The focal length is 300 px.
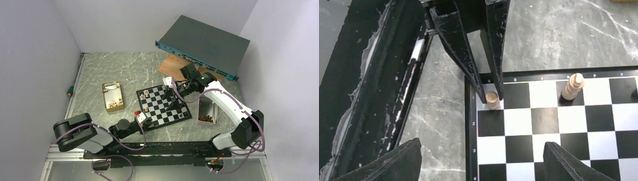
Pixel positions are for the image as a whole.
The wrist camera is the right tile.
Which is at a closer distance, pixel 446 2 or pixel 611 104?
pixel 446 2

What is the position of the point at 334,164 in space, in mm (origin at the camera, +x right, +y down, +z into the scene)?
(-178, 92, 370)

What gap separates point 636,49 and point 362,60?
1.171ft

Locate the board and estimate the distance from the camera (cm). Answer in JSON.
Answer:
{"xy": [601, 155], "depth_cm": 32.5}

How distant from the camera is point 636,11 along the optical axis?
0.386 m

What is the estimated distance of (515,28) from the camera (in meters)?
0.398

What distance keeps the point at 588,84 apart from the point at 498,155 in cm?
13.6

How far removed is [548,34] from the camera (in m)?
0.391

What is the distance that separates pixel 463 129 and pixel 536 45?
0.144m

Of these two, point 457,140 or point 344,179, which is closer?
point 344,179

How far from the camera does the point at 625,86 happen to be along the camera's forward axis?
344mm

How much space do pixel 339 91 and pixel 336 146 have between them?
7.1cm

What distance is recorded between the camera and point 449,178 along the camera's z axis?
13.89 inches

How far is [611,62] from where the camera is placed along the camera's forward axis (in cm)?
37.1

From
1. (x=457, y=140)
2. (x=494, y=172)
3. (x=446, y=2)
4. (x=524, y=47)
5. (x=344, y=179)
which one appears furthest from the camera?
(x=524, y=47)

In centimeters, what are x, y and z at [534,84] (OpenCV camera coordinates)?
(6.7, -0.7, 35.7)

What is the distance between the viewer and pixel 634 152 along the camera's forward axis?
32.2 centimetres

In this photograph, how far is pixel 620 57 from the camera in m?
0.371
